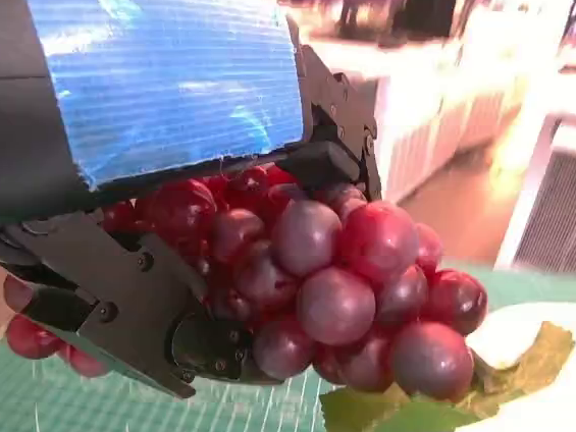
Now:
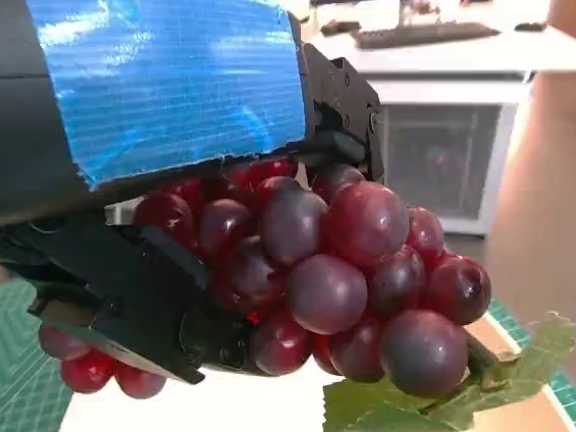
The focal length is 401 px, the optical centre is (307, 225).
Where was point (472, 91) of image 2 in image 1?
out of view
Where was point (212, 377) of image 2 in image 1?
[528, 417]
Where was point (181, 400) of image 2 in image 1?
[501, 431]
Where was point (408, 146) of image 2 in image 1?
out of view
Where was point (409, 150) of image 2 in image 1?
out of view
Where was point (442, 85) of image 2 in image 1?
out of view
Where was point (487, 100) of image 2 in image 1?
out of view
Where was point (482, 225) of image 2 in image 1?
out of view
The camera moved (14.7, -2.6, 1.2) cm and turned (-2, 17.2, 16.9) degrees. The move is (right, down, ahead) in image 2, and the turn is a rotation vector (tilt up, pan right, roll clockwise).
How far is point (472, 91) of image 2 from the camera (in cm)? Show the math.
Same point in image 1: out of view, so can't triangulate
Estimated depth ≈ 109.0 cm
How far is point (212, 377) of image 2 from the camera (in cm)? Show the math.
Same point in image 1: (528, 417)
Lens distortion: small
Without the rotation = (528, 417) rotated by (2, -17.2, -16.9) degrees = (426, 332)
Shift in x = 426 - 212 = 214 px
Pixels from centre = 426 - 307 = 119 px
Depth = (focal length × move right - pixels from centre × move ahead) / shift = (401 × 14.7 - 119 × 1.2) / 214 = (5894.7 - 142.8) / 214 = 5751.9 / 214 = 26.9 cm
